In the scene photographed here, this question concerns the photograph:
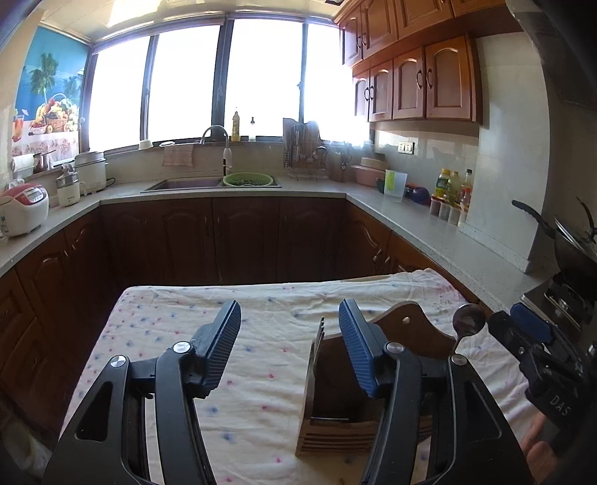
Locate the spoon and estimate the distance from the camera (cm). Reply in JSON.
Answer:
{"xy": [468, 323], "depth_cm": 14.9}

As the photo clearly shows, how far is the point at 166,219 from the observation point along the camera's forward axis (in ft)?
3.67

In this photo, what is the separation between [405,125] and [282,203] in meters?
0.98

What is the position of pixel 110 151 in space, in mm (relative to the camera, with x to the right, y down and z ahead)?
(-1528, -810, 1430)

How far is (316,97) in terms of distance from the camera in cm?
162.8

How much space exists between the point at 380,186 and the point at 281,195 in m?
0.64

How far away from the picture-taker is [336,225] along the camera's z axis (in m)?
1.28

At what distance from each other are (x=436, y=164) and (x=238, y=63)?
165.2cm

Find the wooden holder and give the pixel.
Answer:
[336, 407]

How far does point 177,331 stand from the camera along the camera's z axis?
341 millimetres

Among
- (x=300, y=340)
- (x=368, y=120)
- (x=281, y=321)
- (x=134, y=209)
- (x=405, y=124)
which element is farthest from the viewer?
(x=368, y=120)

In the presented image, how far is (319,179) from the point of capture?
1.56 meters

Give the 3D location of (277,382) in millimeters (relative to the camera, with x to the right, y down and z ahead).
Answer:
(-13, 187, 274)

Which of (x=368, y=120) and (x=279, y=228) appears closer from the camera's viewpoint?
(x=279, y=228)

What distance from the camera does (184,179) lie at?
4.919 ft

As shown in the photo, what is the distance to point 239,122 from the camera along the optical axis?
1482 mm

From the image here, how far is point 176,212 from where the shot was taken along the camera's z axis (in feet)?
3.66

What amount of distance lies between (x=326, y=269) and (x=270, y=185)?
604mm

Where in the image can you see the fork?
[320,338]

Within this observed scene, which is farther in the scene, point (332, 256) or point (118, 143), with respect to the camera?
point (118, 143)
